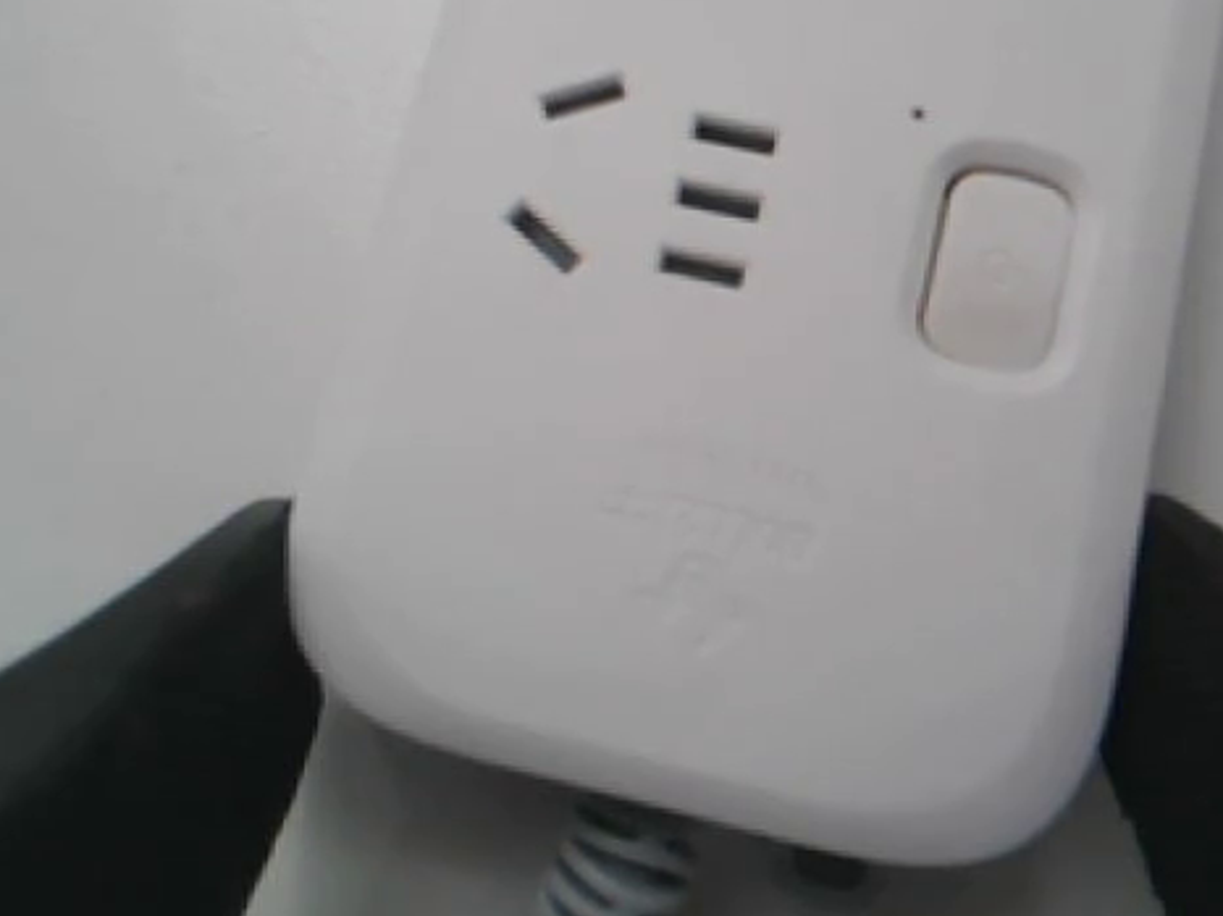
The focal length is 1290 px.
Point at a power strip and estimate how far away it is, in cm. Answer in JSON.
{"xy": [723, 489], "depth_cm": 10.7}
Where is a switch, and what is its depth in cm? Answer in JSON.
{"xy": [1003, 232], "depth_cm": 11.4}
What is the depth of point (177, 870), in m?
0.094
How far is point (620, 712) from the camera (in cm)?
10.3
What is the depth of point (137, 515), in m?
0.137
